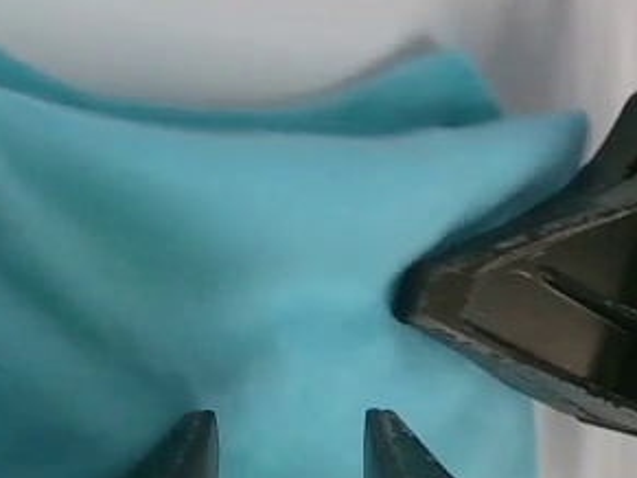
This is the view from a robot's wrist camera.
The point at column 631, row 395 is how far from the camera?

Somewhere near 21.9 centimetres.

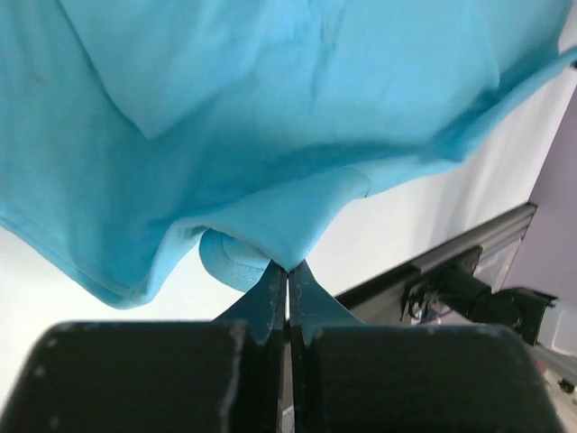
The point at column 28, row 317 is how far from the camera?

Somewhere near 21.1 centimetres.

